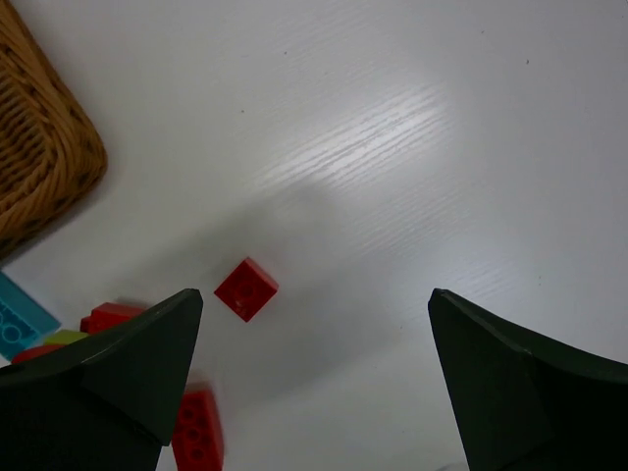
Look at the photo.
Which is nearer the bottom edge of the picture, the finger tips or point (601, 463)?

point (601, 463)

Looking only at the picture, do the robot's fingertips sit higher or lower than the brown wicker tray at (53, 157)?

lower

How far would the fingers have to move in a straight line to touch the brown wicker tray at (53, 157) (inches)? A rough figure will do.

approx. 7 in

